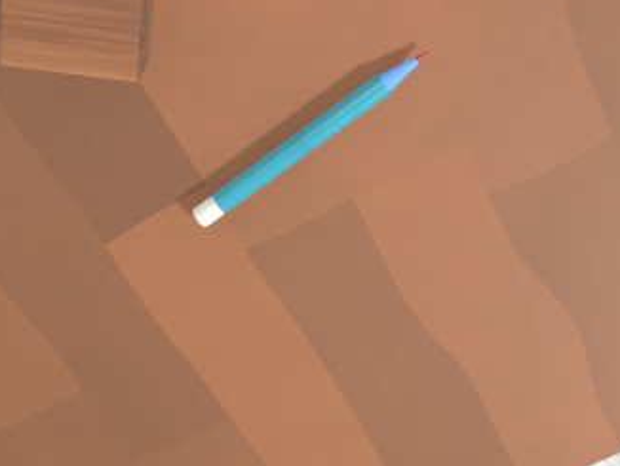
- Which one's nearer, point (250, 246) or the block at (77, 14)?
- The block at (77, 14) is closer.
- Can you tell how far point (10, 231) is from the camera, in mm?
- That's 394 mm.
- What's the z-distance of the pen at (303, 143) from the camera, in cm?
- The depth is 37.6 cm.
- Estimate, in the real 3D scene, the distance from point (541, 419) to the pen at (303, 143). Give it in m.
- They're about 0.176 m apart.
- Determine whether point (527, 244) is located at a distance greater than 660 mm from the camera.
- No.
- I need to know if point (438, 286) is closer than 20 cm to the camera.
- No.
